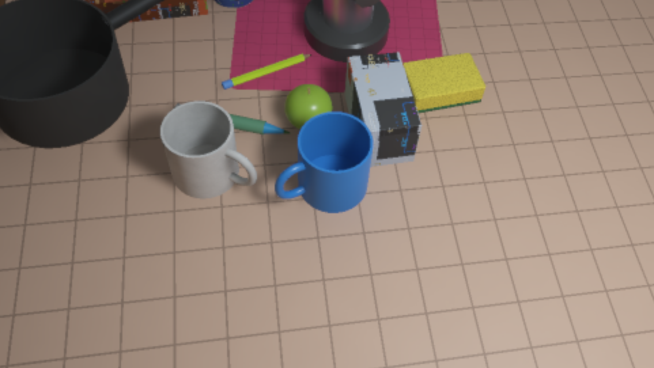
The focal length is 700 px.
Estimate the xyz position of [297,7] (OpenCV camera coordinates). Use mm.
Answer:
(-43, -261, 1039)

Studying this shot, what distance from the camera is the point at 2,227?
834 mm

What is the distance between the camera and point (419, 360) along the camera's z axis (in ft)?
2.49

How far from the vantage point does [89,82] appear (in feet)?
2.73

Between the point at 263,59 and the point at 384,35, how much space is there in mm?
171

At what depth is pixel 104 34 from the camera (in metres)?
0.93

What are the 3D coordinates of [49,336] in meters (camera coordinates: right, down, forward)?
(-0.287, 0.158, 0.767)

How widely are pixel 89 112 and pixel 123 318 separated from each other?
0.25 metres

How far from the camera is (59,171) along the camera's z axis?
34.48 inches

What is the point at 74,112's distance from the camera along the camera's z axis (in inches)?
33.43

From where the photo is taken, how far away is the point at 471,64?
0.94 m

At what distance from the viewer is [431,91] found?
916mm
